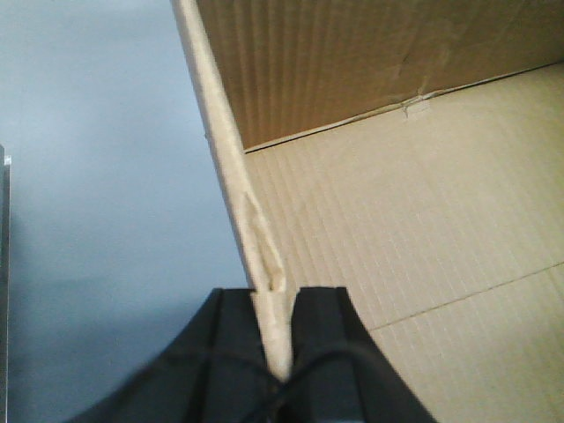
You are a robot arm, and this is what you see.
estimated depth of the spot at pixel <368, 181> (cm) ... 31.0
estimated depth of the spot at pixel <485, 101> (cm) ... 33.9
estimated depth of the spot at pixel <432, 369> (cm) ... 26.8
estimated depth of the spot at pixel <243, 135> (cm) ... 29.7
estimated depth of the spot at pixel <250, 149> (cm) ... 31.6
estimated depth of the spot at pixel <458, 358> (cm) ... 27.1
